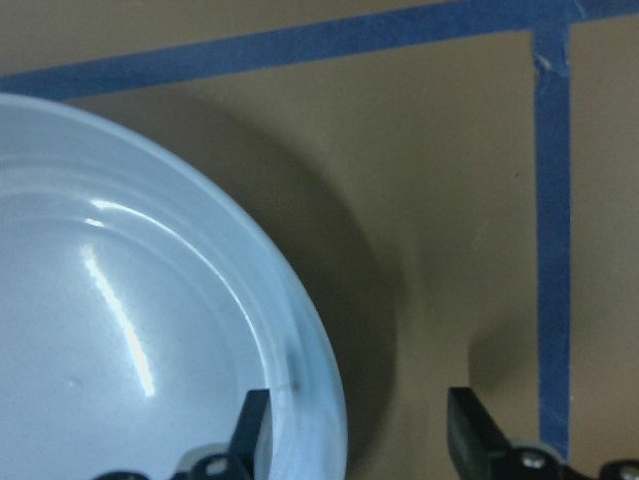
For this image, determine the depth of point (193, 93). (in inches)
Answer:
6
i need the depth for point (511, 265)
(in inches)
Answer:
6
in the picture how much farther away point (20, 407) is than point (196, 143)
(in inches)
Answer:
1
